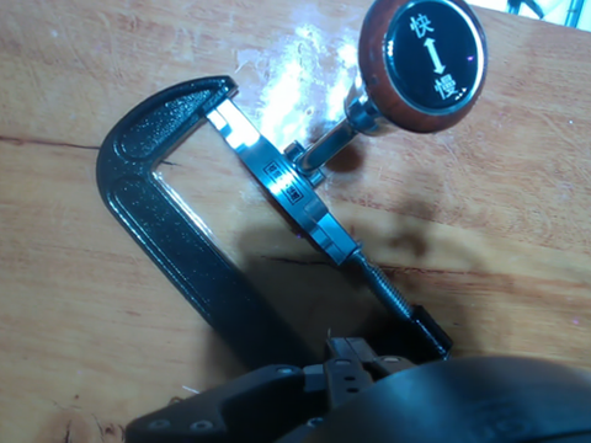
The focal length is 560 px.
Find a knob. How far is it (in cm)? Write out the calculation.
Location: (422, 44)
Edges: (360, 66), (485, 66)
Size in pixels = 485 - 360 = 125 px
Physical size ≈ 3.9 cm
Distance from the camera = focal length · physical size / size in pixels = 560 · 3.9 / 125 = 17.5 cm
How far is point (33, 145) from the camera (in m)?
0.448
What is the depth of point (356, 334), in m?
0.452
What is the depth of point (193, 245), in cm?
43.6
